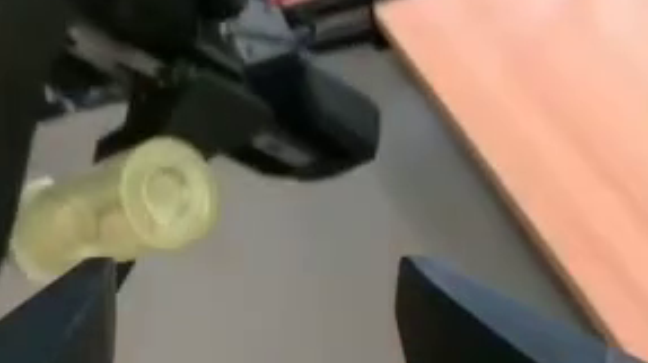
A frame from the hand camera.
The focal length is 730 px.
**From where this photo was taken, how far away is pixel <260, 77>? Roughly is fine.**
Approximately 0.24 m.

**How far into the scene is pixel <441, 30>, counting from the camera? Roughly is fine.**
Approximately 0.61 m.

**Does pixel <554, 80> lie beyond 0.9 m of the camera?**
No.

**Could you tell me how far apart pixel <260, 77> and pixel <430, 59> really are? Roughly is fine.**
Approximately 0.37 m.

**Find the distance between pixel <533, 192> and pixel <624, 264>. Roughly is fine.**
Approximately 0.07 m.

